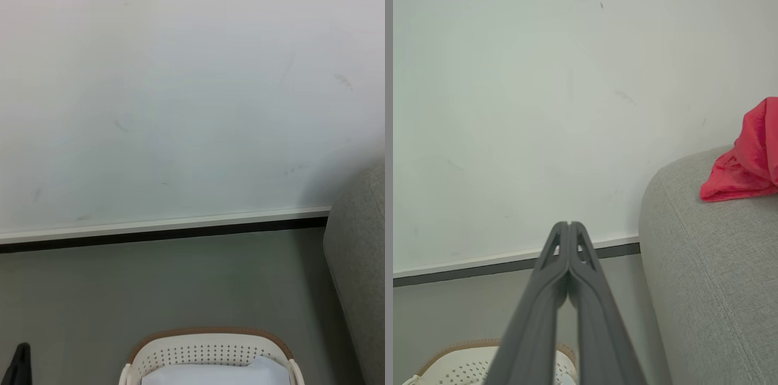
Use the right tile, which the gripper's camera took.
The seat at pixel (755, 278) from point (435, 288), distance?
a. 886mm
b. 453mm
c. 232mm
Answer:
a
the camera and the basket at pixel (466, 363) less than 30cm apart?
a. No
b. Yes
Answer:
a
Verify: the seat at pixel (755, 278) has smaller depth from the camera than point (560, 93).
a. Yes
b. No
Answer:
a
